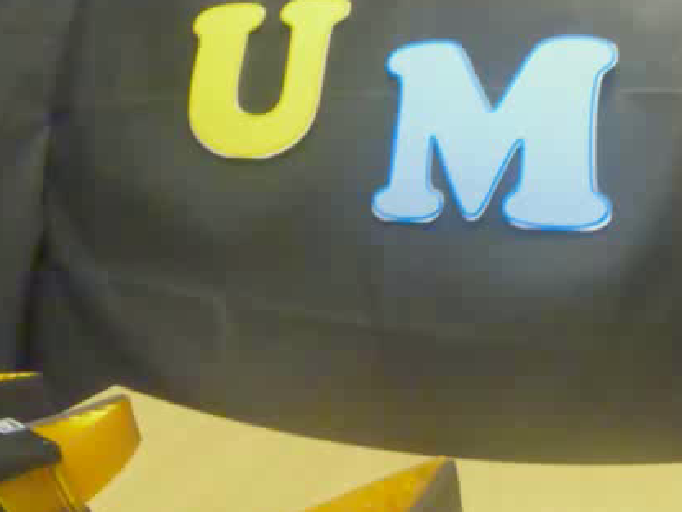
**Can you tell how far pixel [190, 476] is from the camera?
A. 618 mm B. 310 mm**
A. 618 mm

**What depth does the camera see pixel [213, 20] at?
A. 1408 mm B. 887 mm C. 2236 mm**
B. 887 mm

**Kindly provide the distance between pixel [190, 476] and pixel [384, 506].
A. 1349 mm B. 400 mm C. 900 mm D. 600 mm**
D. 600 mm

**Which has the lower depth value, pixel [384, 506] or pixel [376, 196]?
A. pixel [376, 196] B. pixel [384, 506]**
B. pixel [384, 506]

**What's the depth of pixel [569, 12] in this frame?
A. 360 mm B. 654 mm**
B. 654 mm

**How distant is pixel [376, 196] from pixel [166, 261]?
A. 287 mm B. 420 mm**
B. 420 mm

